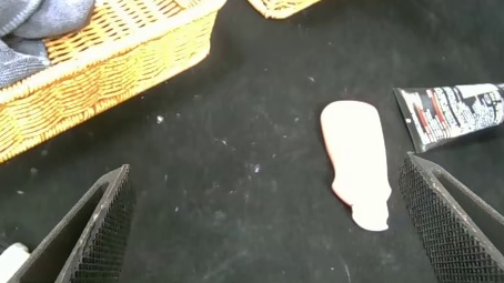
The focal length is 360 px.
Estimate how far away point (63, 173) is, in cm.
25.8
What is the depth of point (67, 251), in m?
0.085
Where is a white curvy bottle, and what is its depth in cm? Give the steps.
Position in the image: (352, 131)
Endpoints: (347, 101), (369, 229)
Apparent size = sqrt((369 - 347)^2 + (229 - 101)^2) = 130 px
True size ≈ 11.5 cm
Depth = focal length * true size / apparent size = 360 * 11.5 / 130 = 31.8 cm
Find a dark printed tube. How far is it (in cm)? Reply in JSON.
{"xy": [446, 112], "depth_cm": 36.4}
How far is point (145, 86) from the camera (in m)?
0.295
